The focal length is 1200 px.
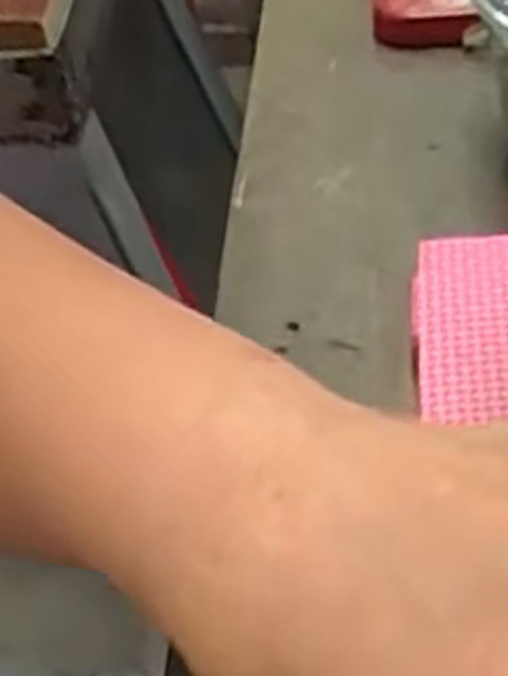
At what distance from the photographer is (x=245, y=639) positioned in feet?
0.60

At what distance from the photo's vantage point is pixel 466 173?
0.41 meters

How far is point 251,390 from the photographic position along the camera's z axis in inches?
8.39

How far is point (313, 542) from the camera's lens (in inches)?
7.16

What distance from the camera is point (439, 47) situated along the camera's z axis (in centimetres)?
48.2

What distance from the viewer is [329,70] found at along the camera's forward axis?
1.593 feet

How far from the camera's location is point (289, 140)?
449 millimetres

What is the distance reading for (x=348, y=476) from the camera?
19.0cm

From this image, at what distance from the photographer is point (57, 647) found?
1.16 metres

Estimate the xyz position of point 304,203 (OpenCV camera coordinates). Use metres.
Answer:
(0.018, -0.045, 0.416)
